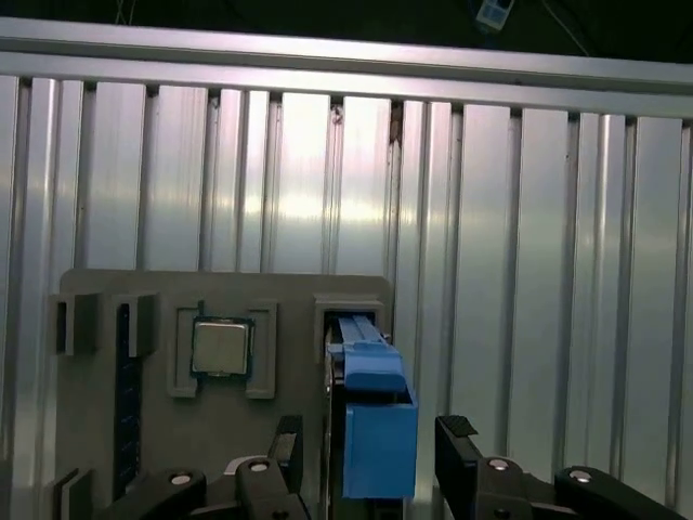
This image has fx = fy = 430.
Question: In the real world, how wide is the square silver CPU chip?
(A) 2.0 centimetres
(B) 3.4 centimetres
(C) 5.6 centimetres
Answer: (B)

